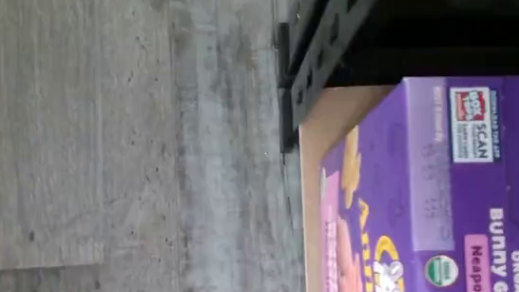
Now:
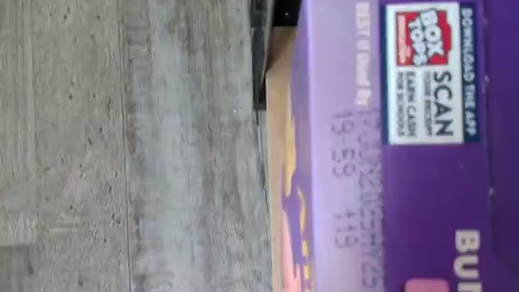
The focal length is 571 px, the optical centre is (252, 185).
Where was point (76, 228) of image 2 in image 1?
[136, 250]
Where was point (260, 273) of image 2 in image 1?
[288, 287]
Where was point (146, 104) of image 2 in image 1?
[194, 148]
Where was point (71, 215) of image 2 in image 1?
[132, 239]
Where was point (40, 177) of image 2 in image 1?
[106, 208]
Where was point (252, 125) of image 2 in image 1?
[279, 165]
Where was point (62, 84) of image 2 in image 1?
[125, 132]
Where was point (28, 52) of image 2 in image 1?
[98, 107]
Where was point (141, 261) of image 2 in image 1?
[189, 277]
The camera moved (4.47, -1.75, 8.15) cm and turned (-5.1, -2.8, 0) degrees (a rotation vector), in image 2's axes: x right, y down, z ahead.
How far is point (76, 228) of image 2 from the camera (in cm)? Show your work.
In image 1: (136, 250)
Lens distortion: small
Without the rotation = (136, 250) rotated by (5.1, 2.8, 0) degrees = (165, 199)
Parallax in x = 165 - 76 = 89 px
Pixels from centre = 165 - 252 = -87 px
Depth = (focal length * move right - pixels from centre * move ahead) / parallax = (571 * 4.47 - (-87) * 8.15) / 89 = (2552.37 - (-709.05)) / 89 = 3261.42 / 89 = 36.6 cm
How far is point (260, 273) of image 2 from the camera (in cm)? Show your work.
In image 1: (288, 287)
Lens distortion: small
Without the rotation = (288, 287) rotated by (5.1, 2.8, 0) degrees = (316, 236)
Parallax in x = 316 - 260 = 56 px
Pixels from centre = 316 - 252 = 64 px
Depth = (focal length * move right - pixels from centre * move ahead) / parallax = (571 * 4.47 - 64 * 8.15) / 56 = (2552.37 - 521.6) / 56 = 2030.77 / 56 = 36.3 cm
